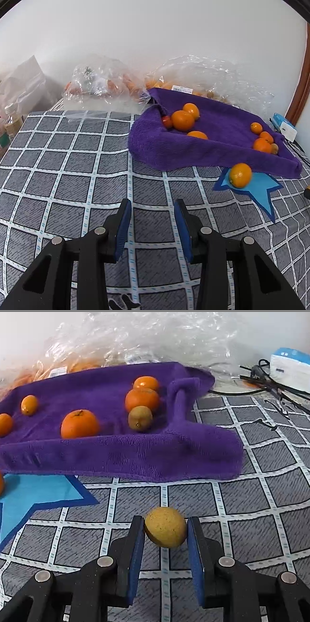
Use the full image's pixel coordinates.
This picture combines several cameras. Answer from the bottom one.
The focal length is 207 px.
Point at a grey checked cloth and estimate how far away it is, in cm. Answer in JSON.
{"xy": [279, 497], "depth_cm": 14.9}
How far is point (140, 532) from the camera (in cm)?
10.3
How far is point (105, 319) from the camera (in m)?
0.350
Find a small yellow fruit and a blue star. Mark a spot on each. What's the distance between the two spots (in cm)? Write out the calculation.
Small yellow fruit: pixel (165, 527), depth ≈ 10.8 cm
Blue star: pixel (38, 491), depth ≈ 17.5 cm
Gap across the image ≈ 12.6 cm
Depth gap = 17.5 - 10.8 = 6.7 cm
Straight-line distance = sqrt(gap across the image^2 + depth gap^2) = sqrt(12.6^2 + 6.7^2) = 14.3 cm
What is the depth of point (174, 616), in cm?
10.0
